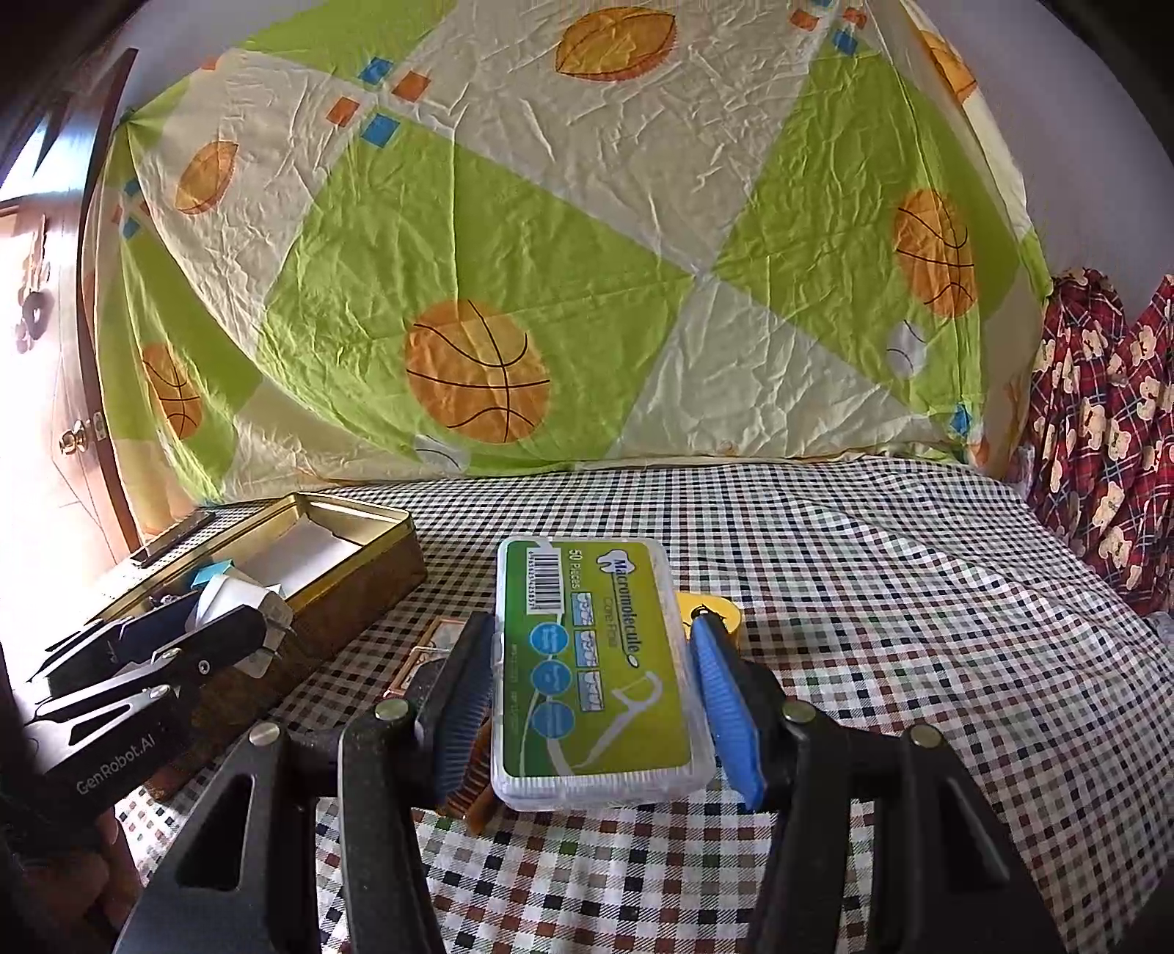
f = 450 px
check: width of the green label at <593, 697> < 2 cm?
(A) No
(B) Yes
(A) No
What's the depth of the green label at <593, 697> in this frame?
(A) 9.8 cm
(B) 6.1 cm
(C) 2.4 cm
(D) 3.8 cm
(A) 9.8 cm
